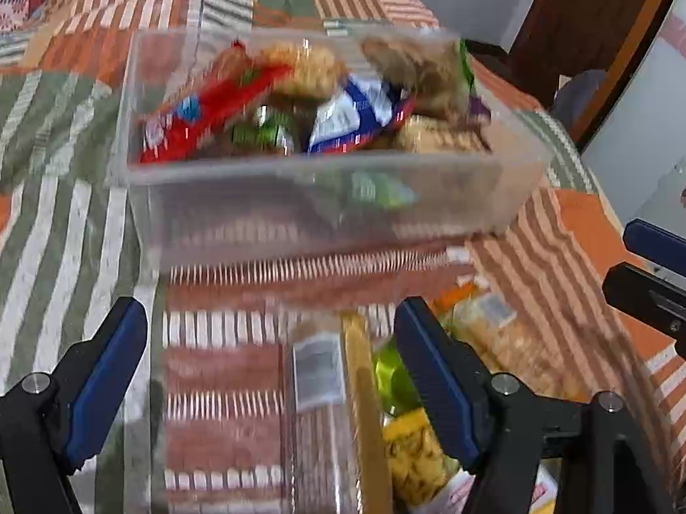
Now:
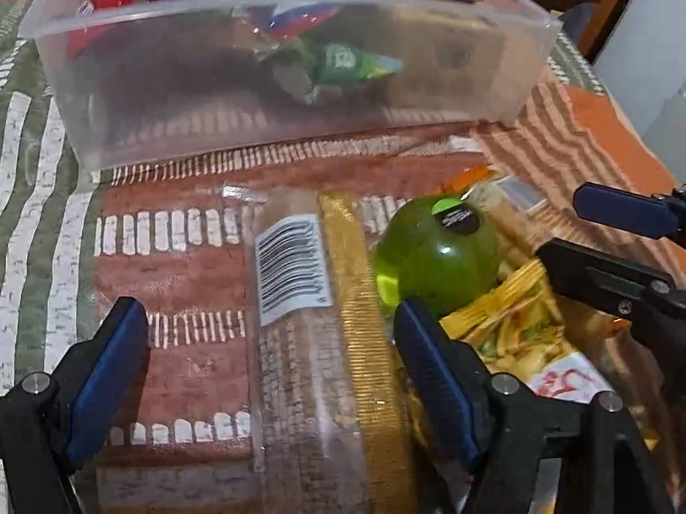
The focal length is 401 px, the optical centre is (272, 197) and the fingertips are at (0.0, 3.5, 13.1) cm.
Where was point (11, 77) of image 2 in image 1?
[73, 166]
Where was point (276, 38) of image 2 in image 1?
[313, 171]
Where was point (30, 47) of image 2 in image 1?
[88, 136]
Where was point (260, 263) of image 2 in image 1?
[296, 365]
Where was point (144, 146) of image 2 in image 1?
[197, 249]
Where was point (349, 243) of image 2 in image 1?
[362, 357]
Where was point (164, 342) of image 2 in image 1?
[219, 415]
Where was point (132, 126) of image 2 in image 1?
[186, 229]
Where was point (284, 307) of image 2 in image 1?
[314, 401]
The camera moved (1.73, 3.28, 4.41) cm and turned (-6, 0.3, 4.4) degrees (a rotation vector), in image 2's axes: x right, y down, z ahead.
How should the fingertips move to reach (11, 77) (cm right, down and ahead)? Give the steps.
Match in image 1: (73, 166)
Lens distortion: too large to triangulate
Depth by eye: about 18.5 cm
Right of the camera: about -14.9 cm
Down from the camera: about -6.8 cm
From the fingertips = (right, down, depth) - fingertips = (-14.9, -6.8, 18.5) - (0.0, 3.5, 13.1) = (-14.9, -10.3, 5.4) cm
Between the fingers? no
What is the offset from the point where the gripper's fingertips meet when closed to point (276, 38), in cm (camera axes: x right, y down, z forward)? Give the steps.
Match in image 1: (313, 171)
Lens distortion: too large to triangulate
Depth by eye: about 13.5 cm
Right of the camera: about 0.1 cm
Down from the camera: about -5.7 cm
From the fingertips = (right, down, depth) - fingertips = (0.1, -5.7, 13.5) - (0.0, 3.5, 13.1) = (0.1, -9.2, 0.4) cm
Between the fingers? no
